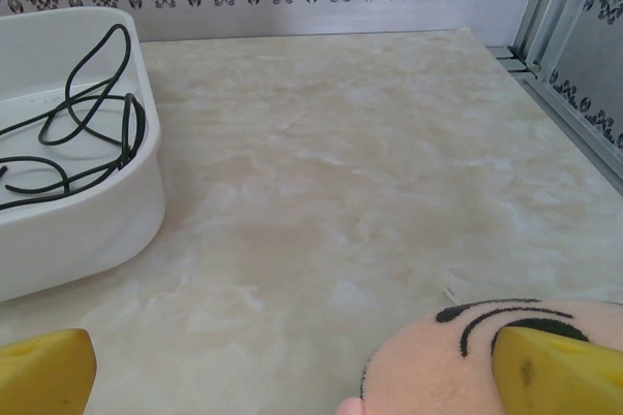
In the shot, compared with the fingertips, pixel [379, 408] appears lower.
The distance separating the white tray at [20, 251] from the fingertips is 0.142 m.
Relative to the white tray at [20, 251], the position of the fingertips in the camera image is lower.
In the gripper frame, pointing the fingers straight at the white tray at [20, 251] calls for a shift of 0.117 m to the left and 0.024 m down.
